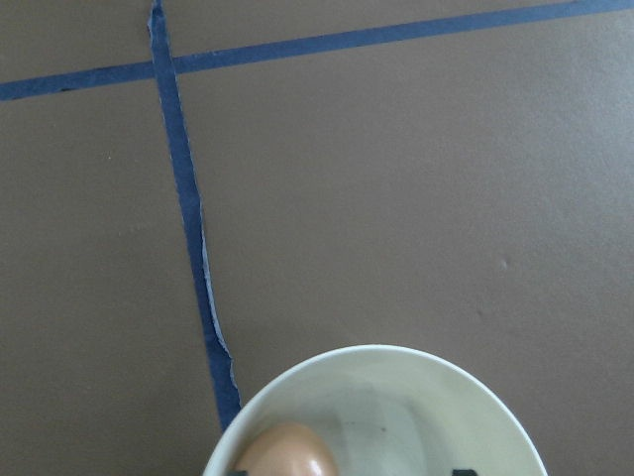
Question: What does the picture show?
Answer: A pale round dish with a smooth tan-orange object in it sits on a brownish-grey surface marked with strips of blue tape.

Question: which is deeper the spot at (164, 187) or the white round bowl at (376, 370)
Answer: The spot at (164, 187).

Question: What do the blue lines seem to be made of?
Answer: They seem to be made of adhesive tape.

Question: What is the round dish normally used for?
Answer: It is normally used for holding or serving food.

